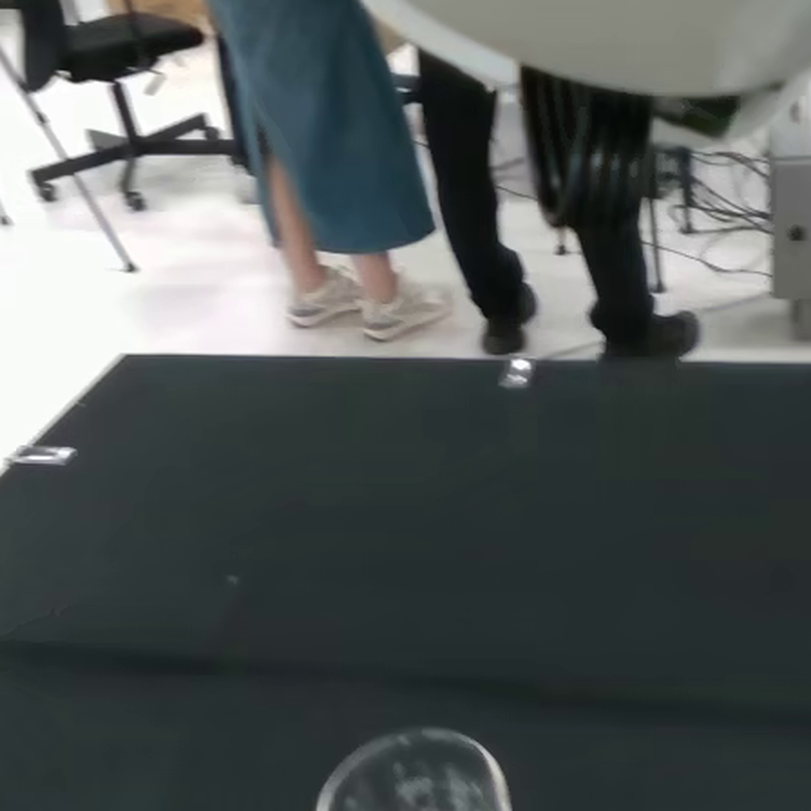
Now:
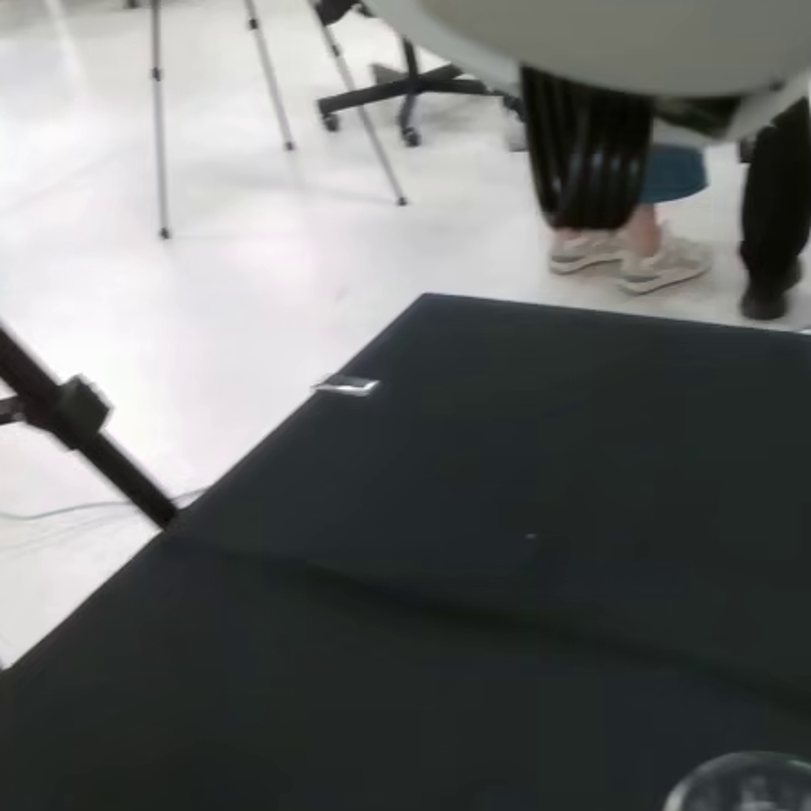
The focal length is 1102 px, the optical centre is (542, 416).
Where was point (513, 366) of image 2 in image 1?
[213, 418]
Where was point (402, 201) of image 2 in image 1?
[130, 268]
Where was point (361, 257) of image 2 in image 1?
[89, 329]
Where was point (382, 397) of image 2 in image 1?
[79, 461]
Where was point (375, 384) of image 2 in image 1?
[71, 452]
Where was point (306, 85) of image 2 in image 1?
[16, 156]
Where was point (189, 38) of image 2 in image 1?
out of view
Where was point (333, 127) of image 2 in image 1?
[50, 197]
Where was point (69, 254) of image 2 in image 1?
out of view
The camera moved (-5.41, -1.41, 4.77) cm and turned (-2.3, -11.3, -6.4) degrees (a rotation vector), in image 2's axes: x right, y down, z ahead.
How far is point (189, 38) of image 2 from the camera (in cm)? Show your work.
Match in image 1: out of view, so can't triangulate
Depth by eye ≈ 470.0 cm
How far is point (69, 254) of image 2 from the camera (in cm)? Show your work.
Match in image 1: out of view, so can't triangulate
Depth by eye ≈ 297.1 cm
